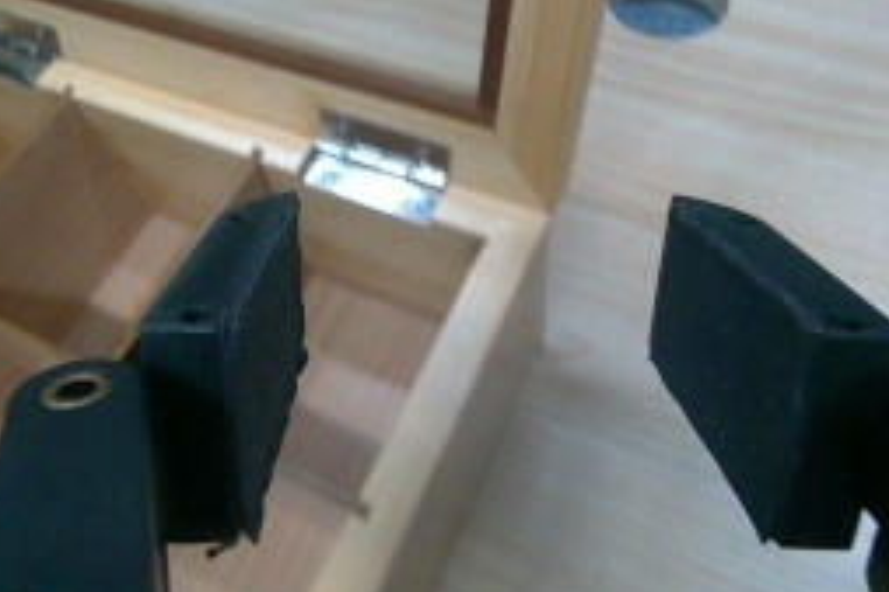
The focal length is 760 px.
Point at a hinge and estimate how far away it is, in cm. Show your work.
Position in the image: (376, 166)
Edges: (365, 206), (391, 129)
Size in the image = √((391 − 365)² + (206 − 129)²) = 81 px
Physical size ≈ 2.1 cm
Distance = focal length × physical size ÷ size in the image = 760 × 2.1 ÷ 81 = 19.7 cm
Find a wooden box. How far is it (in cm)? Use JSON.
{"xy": [166, 61], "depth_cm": 21.7}
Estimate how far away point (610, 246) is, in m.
0.26
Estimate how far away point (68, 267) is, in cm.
25.2
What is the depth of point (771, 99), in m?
0.29
